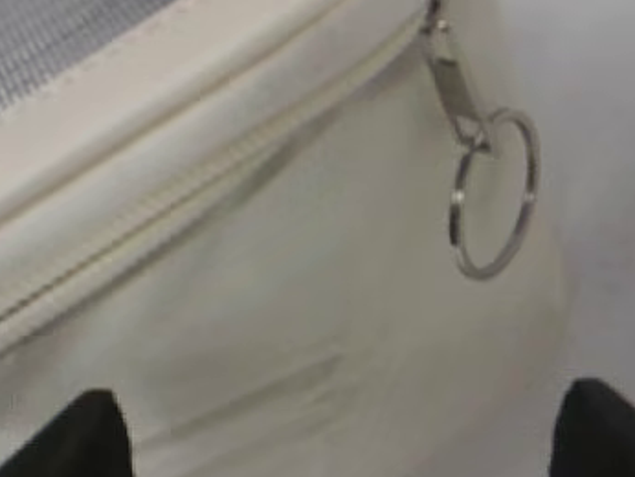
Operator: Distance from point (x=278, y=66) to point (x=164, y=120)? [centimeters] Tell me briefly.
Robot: Around 1.4 cm, point to point.
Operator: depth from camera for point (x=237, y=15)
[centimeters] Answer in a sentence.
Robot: Point (x=237, y=15) sits about 10.2 cm away.
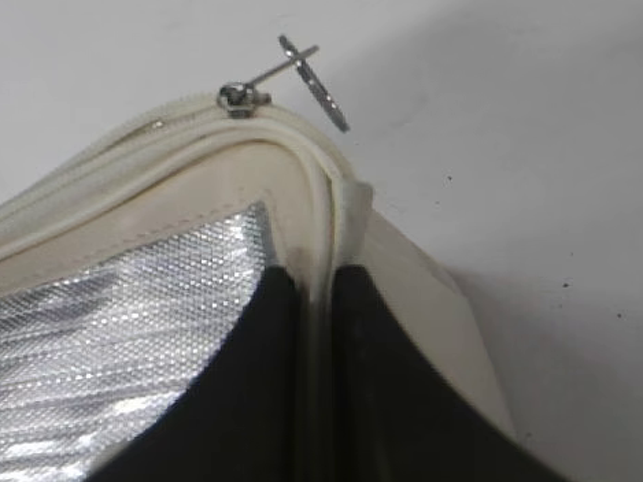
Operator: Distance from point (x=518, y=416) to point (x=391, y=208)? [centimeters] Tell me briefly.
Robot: Around 8.6 cm, point to point.
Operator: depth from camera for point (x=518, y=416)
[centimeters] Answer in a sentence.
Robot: Point (x=518, y=416) sits about 21.7 cm away.
